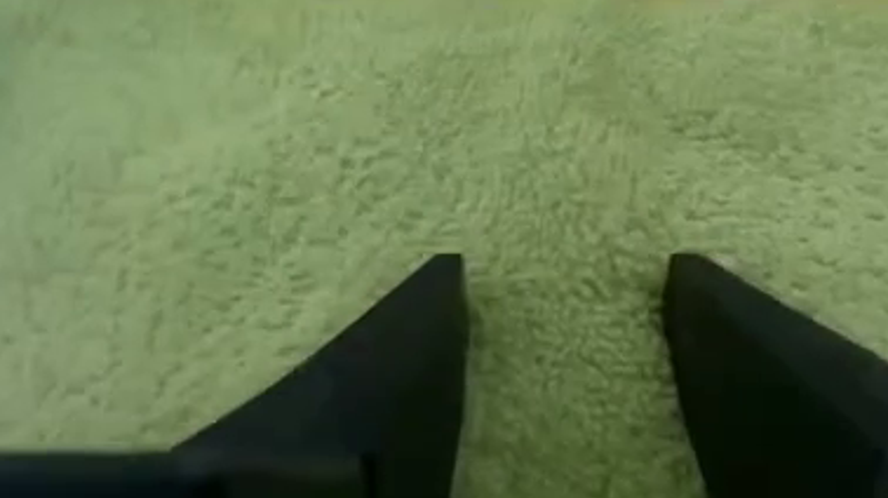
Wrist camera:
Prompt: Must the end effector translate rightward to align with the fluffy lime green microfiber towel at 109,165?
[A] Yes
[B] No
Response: B

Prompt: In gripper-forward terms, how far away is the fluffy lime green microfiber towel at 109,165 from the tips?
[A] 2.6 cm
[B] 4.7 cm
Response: A

